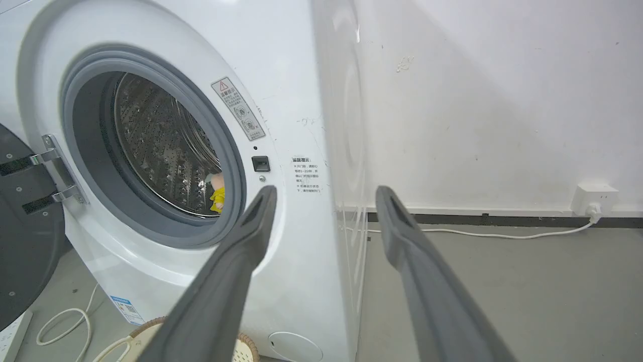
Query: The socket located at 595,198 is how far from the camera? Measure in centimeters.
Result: It's roughly 69.1 centimeters from the lens.
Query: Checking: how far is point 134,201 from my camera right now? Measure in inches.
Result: I'd say 19.1 inches.
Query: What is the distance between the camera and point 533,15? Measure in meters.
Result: About 0.567 meters.
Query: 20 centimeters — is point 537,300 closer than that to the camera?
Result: no
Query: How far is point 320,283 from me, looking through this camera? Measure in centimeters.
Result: About 37.5 centimeters from the camera.
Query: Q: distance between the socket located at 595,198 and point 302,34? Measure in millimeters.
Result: Roughly 977 millimeters in a straight line.
